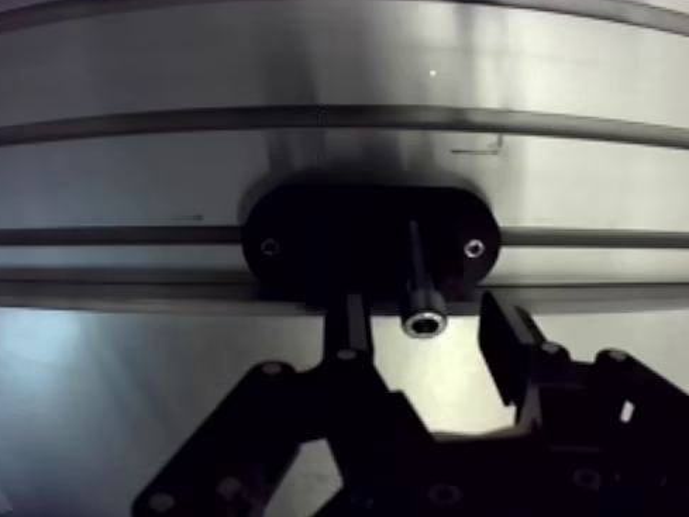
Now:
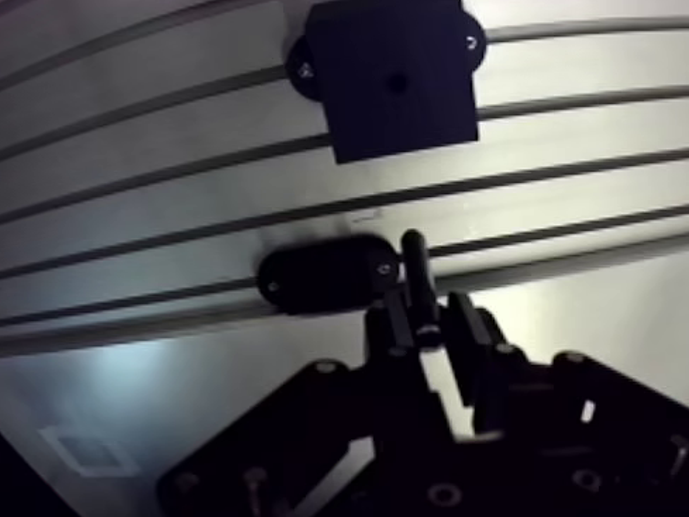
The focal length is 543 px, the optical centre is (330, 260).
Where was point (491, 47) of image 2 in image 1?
out of view
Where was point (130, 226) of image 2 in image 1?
[53, 90]
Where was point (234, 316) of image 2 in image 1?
[195, 293]
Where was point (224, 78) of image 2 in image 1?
out of view
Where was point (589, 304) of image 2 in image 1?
out of view
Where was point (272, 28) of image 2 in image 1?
out of view
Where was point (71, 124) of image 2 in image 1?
out of view
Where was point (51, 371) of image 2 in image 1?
out of view
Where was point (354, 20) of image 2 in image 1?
out of view
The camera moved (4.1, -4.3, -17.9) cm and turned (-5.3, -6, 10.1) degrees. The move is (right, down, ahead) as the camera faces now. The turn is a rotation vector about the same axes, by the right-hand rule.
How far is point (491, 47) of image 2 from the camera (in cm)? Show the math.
In image 1: out of view, so can't triangulate
Depth by eye ≈ 29.9 cm
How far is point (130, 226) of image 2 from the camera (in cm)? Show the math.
In image 1: (53, 90)
Lens distortion: too large to triangulate
Depth by eye ≈ 37.6 cm
